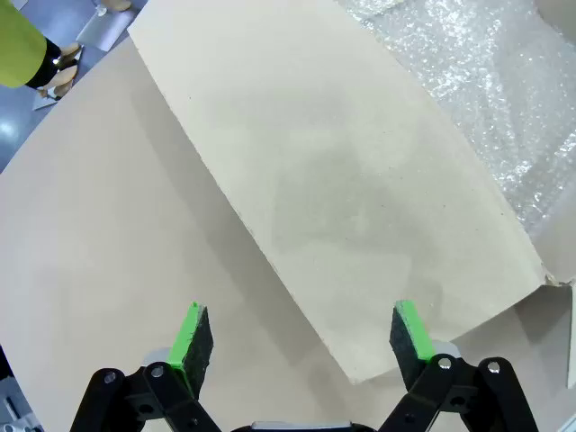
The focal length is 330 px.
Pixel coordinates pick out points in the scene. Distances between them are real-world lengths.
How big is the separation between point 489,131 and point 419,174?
0.128 m

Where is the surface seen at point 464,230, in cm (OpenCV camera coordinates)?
(8.4, 0.5, 13.9)

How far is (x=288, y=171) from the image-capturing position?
0.179 m

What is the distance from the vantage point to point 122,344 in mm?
259

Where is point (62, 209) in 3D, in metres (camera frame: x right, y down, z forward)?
(-0.233, -0.012, 0.282)

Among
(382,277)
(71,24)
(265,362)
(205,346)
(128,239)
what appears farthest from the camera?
(71,24)

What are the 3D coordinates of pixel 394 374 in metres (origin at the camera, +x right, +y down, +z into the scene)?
(0.083, 0.119, 0.225)

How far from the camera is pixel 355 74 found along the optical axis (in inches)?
6.03

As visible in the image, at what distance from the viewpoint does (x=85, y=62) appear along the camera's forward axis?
139.1 cm

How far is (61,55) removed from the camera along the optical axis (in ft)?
3.936

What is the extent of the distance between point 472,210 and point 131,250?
0.260 m

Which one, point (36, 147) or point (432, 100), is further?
point (36, 147)

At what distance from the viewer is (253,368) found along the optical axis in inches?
9.46

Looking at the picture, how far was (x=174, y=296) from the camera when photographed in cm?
25.6

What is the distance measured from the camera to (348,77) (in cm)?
15.5

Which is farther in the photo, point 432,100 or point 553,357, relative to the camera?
point 553,357

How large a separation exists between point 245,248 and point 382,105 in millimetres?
150

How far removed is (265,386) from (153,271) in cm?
13.4

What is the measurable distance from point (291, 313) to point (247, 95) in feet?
0.518

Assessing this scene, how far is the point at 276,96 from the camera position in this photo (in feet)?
0.578

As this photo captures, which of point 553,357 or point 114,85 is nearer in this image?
point 553,357

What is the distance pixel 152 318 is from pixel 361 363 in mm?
179

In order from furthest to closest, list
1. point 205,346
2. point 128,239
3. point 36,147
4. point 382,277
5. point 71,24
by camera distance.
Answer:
1. point 71,24
2. point 36,147
3. point 128,239
4. point 382,277
5. point 205,346
